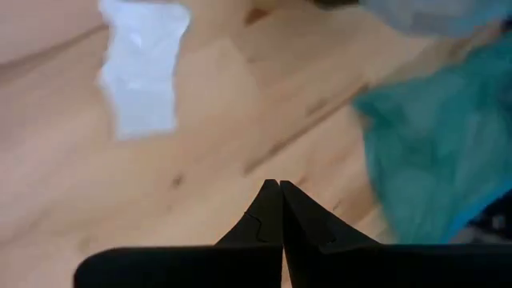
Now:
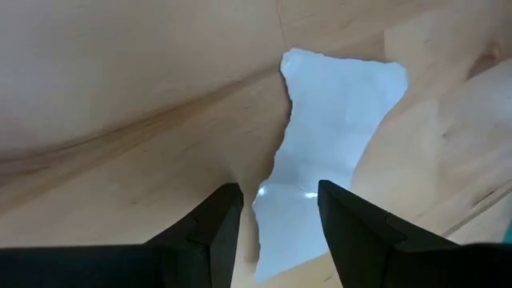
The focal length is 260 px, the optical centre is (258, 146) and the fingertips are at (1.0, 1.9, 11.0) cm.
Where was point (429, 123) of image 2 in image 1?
[230, 53]
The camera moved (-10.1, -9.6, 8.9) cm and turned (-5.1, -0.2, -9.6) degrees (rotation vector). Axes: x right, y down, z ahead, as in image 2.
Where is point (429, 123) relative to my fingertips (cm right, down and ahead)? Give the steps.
Match in image 1: (230, 53)
Lens distortion: small
With the camera's turn undone = (230, 53) rotated by (5.1, 0.2, 9.6) degrees = (248, 23)
Parallax in x = 248 - 429 = -181 px
Pixels from centre = 248 - 258 = -10 px
Depth = (focal length * move right - pixels from centre * move ahead) / parallax = (260 * (-10.1) - (-10) * 8.9) / (-181) = (-2626 - (-89)) / (-181) = -2537 / (-181) = 14.0 cm
Right of the camera = (x - centre x) * depth / focal length = (429 - 258) * 14.0 / 260 = 9.2 cm
Down from the camera = (y - centre y) * depth / focal length = (123 - 146) * 14.0 / 260 = -1.2 cm
From the fingertips = (right, down, depth) - fingertips = (9.2, -1.2, 14.0) - (1.0, 1.9, 11.0) = (8.2, -3.1, 3.0) cm
Would closing now pinch that exact spot? no
